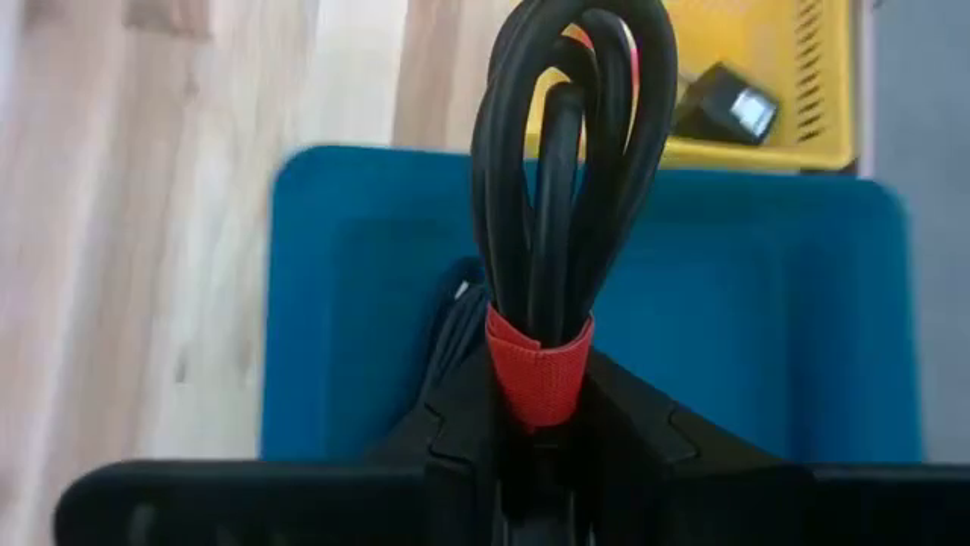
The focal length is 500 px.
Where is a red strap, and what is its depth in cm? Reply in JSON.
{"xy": [540, 372], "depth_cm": 8.0}
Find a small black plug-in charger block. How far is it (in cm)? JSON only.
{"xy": [725, 112], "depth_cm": 23.6}
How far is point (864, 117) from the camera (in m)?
0.276
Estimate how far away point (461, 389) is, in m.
0.080
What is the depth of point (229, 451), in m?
0.221
